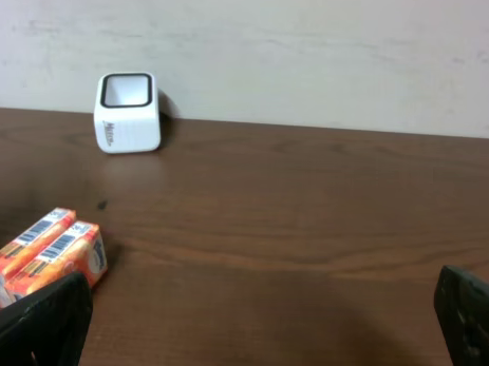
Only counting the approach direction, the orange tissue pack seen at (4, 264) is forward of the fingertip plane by 12.3 cm.
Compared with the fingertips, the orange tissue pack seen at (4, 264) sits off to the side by 18.2 cm left.
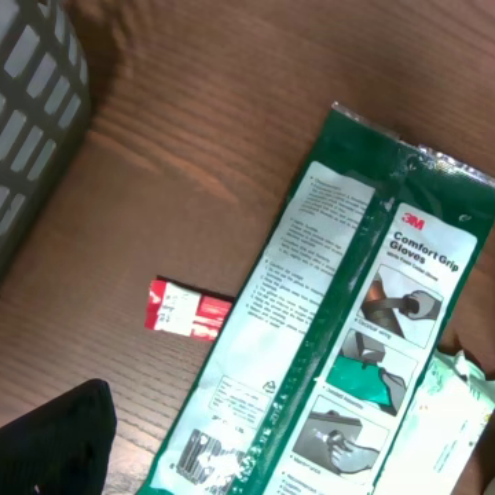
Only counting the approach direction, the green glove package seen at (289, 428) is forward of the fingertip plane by 13.3 cm.
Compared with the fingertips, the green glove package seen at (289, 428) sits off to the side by 1.4 cm left.
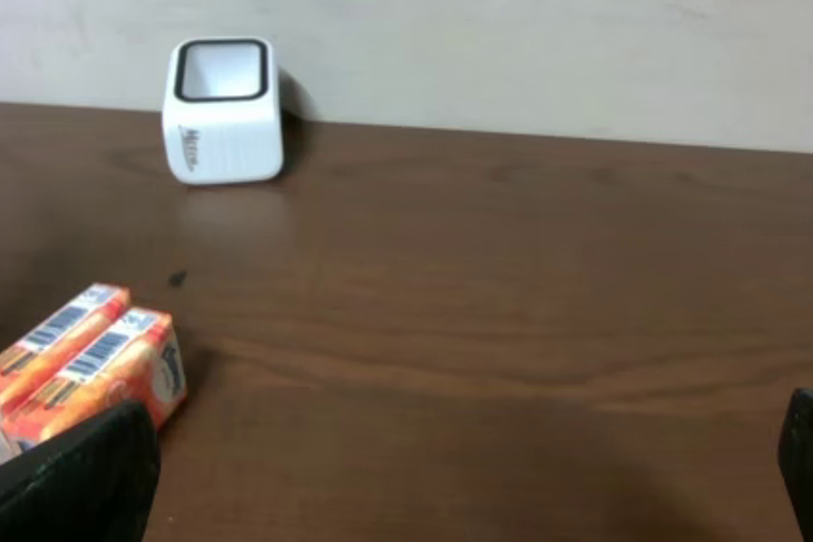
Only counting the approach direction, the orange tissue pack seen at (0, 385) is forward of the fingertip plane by 12.3 cm.
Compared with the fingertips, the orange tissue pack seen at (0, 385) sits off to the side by 18.2 cm left.
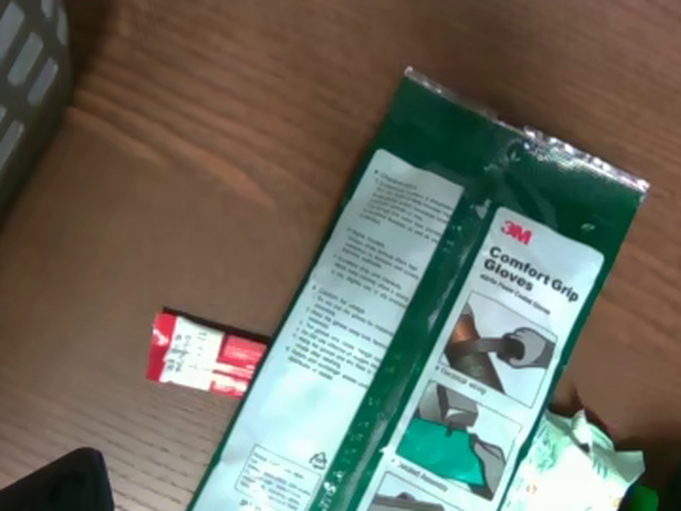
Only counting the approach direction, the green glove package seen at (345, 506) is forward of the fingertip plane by 13.7 cm.
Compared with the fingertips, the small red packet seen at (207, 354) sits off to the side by 8.5 cm left.
